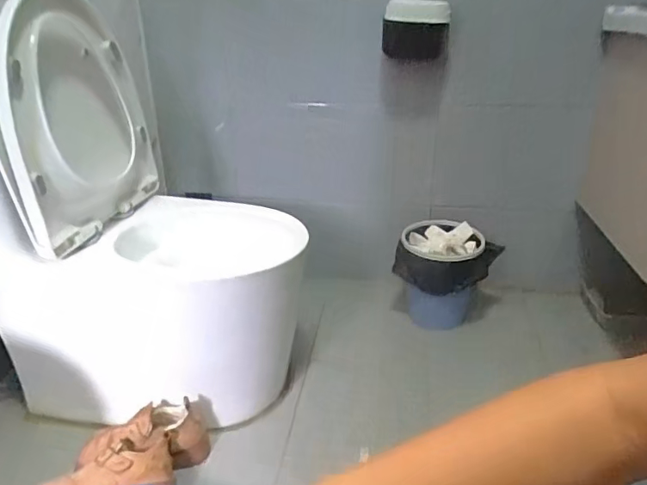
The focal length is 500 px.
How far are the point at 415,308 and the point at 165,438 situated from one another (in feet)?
2.30

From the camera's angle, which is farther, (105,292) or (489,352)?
(489,352)

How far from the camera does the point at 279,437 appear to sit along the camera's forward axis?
1.03 m

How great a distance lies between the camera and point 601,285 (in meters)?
1.17

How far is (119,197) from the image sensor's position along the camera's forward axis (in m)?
1.11

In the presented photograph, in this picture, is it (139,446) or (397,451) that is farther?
(139,446)

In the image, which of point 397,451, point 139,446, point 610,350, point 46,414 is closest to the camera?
point 397,451

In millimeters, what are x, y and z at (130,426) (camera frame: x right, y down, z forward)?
(-356, 339, 932)

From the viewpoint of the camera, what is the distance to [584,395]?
0.32m

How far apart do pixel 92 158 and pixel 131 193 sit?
0.13 metres

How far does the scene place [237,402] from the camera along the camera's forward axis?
3.403ft

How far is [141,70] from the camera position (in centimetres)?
142.7

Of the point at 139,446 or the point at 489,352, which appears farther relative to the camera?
the point at 489,352

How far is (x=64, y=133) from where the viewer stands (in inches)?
44.87

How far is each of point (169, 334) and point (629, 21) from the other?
1100 millimetres

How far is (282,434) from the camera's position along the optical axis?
1.03m

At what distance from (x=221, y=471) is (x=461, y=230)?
812 millimetres

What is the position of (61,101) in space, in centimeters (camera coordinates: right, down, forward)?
(-57.7, -31.1, 109.5)

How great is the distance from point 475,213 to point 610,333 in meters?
0.44

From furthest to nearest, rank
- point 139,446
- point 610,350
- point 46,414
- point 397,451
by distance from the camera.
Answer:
point 610,350 > point 46,414 > point 139,446 > point 397,451

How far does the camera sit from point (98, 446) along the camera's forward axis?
935 mm

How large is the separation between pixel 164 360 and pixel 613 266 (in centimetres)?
101.3

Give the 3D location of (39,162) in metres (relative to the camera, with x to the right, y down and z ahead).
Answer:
(-0.502, -0.142, 0.881)
